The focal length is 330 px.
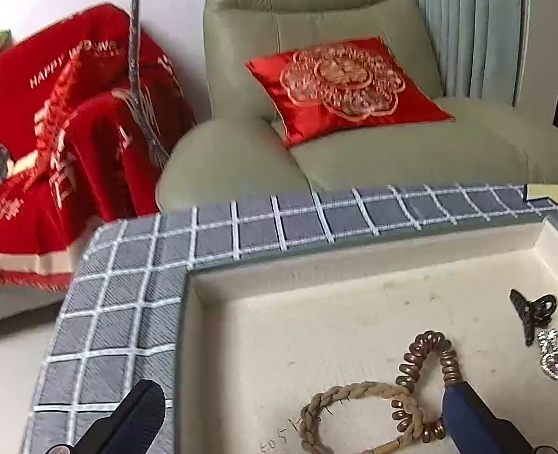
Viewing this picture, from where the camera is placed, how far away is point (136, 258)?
280 mm

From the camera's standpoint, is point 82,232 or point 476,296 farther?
point 82,232

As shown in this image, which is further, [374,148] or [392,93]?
[392,93]

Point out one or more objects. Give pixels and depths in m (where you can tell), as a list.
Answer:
- braided rope bracelet (353, 429)
- beige tray (212, 382): 0.174 m
- red-covered sofa (39, 221): 0.676 m
- brown coil hair tie (427, 377)
- crystal pendant (551, 363): 0.140 m
- red cushion (343, 83): 0.742 m

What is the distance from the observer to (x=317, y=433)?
0.14 meters

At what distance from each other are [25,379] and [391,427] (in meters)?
1.17

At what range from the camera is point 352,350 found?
181 millimetres

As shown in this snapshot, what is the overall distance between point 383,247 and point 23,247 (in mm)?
864

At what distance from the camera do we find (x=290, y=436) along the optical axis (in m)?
0.14

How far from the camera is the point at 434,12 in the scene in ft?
3.20

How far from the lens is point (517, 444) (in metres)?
0.06

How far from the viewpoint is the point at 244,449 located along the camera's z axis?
140 mm

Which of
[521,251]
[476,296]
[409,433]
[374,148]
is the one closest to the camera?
[409,433]

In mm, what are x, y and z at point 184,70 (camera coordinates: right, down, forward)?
(-411, -689, 1301)

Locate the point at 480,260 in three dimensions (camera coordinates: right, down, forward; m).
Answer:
(0.157, 0.021, 0.227)

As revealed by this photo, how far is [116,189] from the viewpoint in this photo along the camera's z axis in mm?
676

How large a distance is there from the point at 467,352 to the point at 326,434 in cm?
9.8

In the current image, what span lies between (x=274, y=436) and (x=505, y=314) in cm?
17.0
